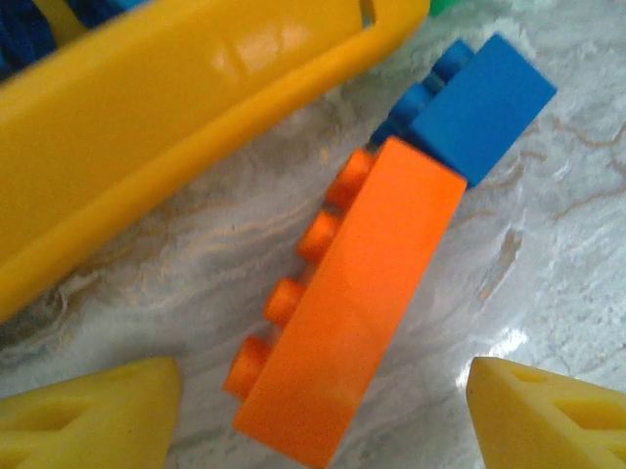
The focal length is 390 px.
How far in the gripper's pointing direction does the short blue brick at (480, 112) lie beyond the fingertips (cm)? Approx. 1.6 centimetres.
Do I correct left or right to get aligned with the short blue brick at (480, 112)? Right.
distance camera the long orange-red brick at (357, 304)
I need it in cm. Approx. 7.3 centimetres.
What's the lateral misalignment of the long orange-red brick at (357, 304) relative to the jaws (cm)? Right by 0.6 centimetres.
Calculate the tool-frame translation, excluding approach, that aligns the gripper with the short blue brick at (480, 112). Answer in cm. Right by 3.3 centimetres; up by 6.0 centimetres.
